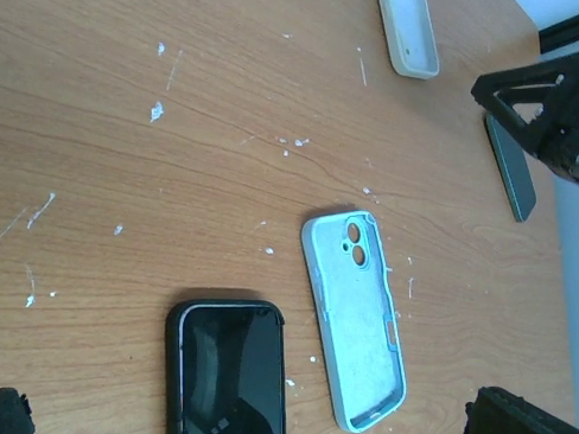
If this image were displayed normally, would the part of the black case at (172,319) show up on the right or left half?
left
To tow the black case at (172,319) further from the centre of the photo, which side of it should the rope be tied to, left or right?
left
